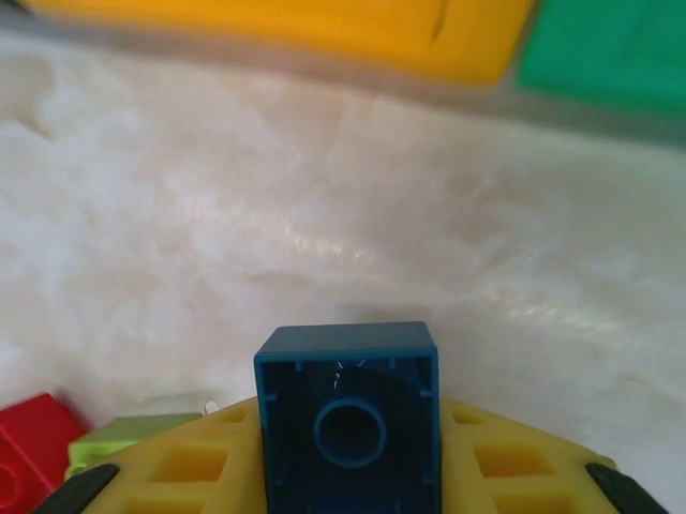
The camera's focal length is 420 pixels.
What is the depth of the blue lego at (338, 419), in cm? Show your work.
Actual size ≈ 3.3 cm
Opposite edges: (262, 422), (439, 417)
Apparent size = sqrt((439 - 262)^2 + (422 - 417)^2) = 177 px
Depth = focal length * actual size / apparent size = 420 * 3.3 / 177 = 7.8 cm
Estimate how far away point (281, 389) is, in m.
0.082
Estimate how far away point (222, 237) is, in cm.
13.0
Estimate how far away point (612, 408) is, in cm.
11.4
